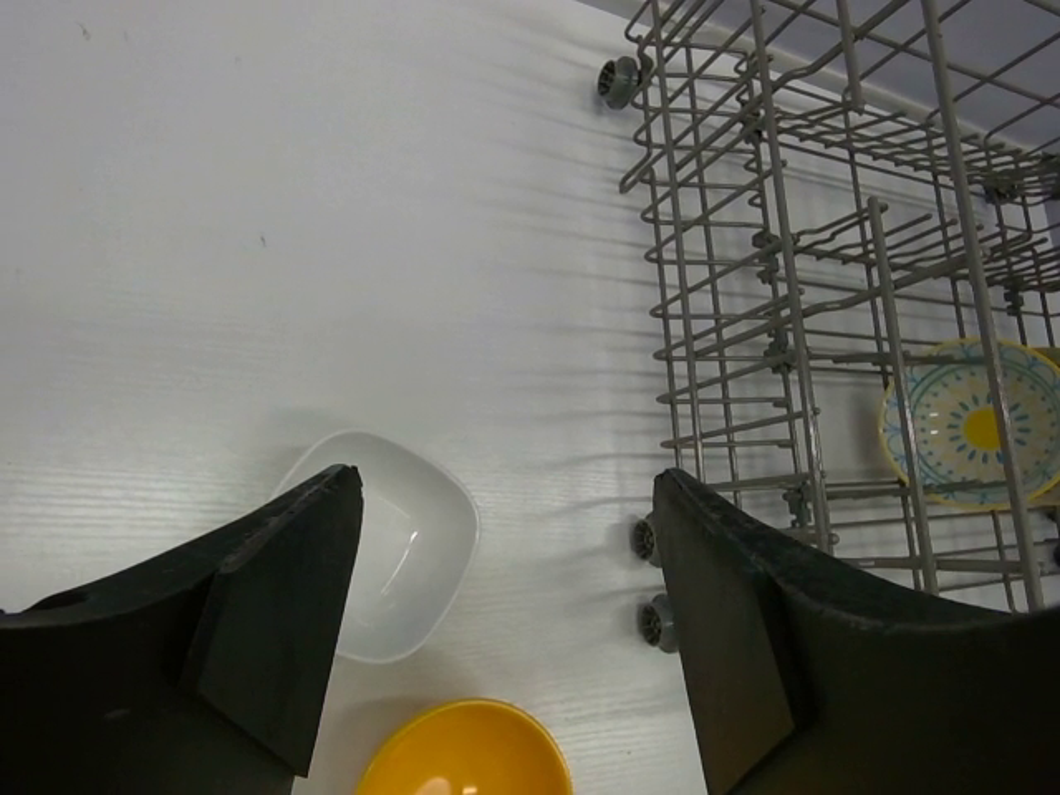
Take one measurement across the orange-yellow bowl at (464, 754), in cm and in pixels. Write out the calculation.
Actual size ≈ 8.8 cm
Edges: (380, 746), (557, 746)
Apparent size = 557 - 380 = 177 px
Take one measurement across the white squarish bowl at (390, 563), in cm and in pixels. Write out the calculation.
Actual size ≈ 11.0 cm
Edges: (348, 431), (427, 637)
Apparent size = √((427 - 348)² + (637 - 431)²) = 221 px
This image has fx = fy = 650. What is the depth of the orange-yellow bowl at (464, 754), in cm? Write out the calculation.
Depth = focal length × actual size / apparent size = 650 × 8.8 / 177 = 32.3 cm
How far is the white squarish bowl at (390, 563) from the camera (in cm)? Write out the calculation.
Depth = focal length × actual size / apparent size = 650 × 11.0 / 221 = 32.4 cm
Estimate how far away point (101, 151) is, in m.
0.343
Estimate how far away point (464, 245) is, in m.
0.420
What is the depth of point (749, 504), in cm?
45.4
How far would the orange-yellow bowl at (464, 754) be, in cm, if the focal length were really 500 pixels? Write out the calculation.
Depth = focal length × actual size / apparent size = 500 × 8.8 / 177 = 24.9 cm
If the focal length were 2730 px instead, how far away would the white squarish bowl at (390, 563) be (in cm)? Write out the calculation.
Depth = focal length × actual size / apparent size = 2730 × 11.0 / 221 = 135.9 cm
